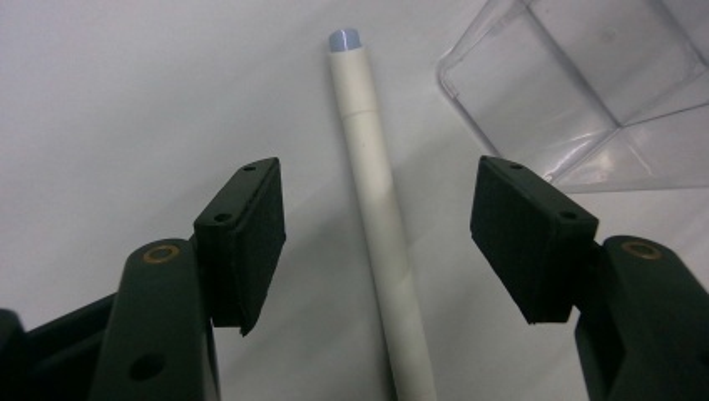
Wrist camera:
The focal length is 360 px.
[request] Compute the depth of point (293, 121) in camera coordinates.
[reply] 5.0 in
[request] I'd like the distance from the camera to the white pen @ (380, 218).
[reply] 4.5 in
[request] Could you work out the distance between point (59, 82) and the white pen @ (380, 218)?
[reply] 4.7 in
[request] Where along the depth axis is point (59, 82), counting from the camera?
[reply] 4.8 in
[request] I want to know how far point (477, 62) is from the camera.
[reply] 5.2 in
